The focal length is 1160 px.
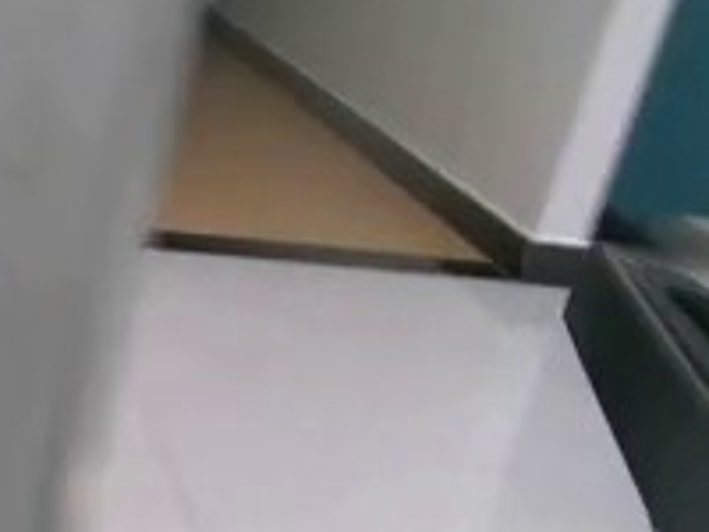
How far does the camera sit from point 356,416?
1.567 metres

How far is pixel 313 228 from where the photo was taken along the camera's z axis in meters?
2.189

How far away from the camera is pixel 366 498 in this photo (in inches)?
54.24

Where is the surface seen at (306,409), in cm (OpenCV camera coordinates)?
(-6.8, 18.7, 154.4)

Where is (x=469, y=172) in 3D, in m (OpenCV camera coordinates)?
(0.204, -0.180, 2.411)

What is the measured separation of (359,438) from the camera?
1516 mm

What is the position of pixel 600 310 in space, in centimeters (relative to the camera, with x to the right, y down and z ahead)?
(2.4, 0.5, 13.1)

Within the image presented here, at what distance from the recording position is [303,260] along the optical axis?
2.060 metres

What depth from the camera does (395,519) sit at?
1.355 meters

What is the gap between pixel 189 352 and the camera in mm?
1599

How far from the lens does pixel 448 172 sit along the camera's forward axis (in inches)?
97.18

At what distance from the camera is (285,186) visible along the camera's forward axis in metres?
2.379
